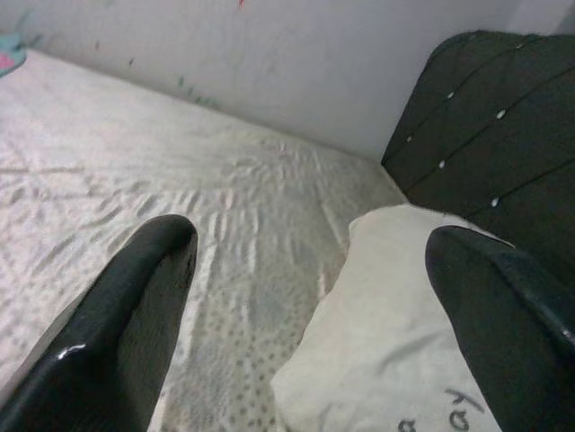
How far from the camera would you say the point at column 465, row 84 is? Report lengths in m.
about 1.007 m

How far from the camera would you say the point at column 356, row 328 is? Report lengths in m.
about 0.396 m

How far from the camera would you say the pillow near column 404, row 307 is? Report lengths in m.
about 0.408 m

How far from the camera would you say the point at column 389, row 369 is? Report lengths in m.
about 0.345 m

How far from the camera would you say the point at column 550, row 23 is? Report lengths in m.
about 1.071 m

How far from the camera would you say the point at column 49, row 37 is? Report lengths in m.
about 1.210 m

